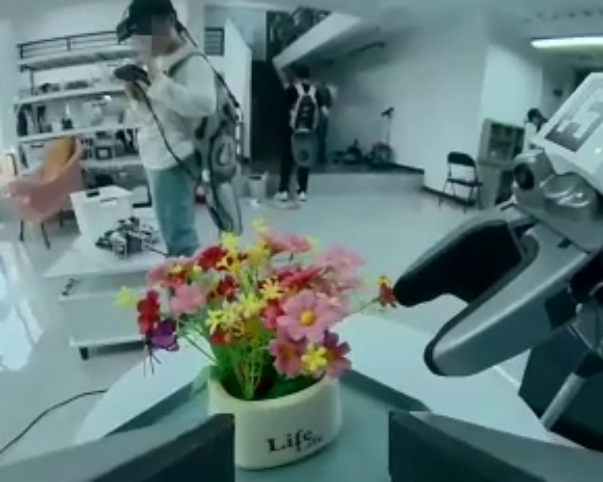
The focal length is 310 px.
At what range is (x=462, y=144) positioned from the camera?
4358 millimetres

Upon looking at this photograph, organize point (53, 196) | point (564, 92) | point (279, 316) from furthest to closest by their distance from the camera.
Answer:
point (564, 92)
point (53, 196)
point (279, 316)

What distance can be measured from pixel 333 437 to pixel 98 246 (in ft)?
4.198

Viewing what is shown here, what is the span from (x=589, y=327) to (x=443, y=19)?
5603 mm

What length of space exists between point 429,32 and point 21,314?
5968 millimetres

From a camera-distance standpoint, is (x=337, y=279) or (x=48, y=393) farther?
(x=48, y=393)

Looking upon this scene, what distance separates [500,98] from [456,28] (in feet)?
4.069

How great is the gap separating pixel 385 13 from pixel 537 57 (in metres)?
2.531

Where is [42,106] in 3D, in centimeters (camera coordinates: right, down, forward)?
(-291.5, -155.8, 287.0)

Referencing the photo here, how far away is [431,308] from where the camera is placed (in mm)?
1884

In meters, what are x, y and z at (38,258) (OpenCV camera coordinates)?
(-2.197, 0.114, 2.197)

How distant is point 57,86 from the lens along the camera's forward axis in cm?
289.9

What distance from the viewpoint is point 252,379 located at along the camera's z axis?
0.222m

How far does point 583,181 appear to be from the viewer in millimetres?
142

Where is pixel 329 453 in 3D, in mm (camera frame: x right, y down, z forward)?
(25, 196, 252)

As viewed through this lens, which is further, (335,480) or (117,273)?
(117,273)

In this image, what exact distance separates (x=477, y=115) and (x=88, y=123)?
16.453 ft

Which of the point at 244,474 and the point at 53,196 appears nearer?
the point at 244,474

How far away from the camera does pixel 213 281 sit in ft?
0.746

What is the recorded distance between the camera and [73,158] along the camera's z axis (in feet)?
8.395

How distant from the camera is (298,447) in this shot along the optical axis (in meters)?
0.231

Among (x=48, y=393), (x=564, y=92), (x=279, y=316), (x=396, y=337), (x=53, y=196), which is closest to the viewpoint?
(x=279, y=316)

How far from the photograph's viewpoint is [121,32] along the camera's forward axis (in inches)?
38.81
